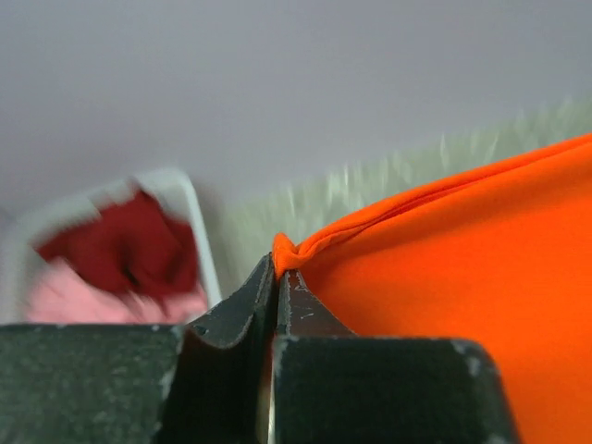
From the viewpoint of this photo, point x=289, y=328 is 77 millimeters away.
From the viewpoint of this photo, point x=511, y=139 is 616 millimeters away.
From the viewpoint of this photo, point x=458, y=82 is 531 millimeters away.
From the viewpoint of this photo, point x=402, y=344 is 33 millimeters away.
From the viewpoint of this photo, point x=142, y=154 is 482 millimeters away.
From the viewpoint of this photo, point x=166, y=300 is 467 millimeters away.
